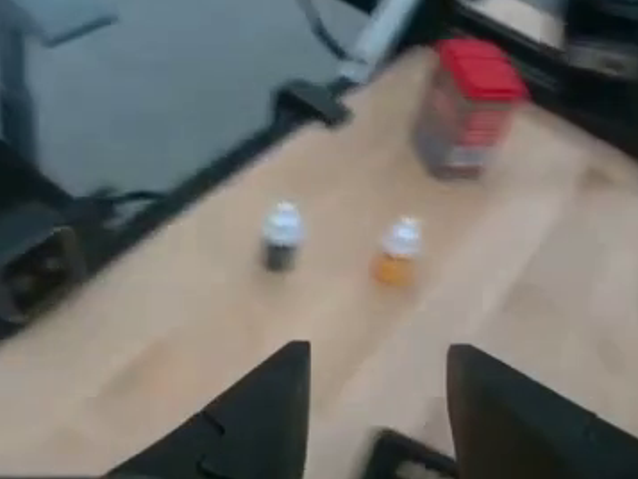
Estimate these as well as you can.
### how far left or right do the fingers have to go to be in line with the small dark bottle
42 mm to the left.

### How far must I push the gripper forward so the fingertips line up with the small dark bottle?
222 mm.

